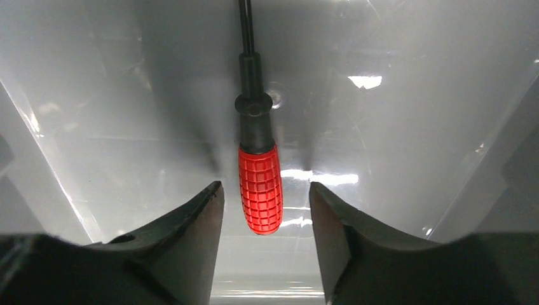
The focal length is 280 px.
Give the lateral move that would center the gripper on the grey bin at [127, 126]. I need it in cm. 7.2 cm left
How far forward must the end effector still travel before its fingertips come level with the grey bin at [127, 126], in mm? 19 mm
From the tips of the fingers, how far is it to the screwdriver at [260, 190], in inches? 0.4 in
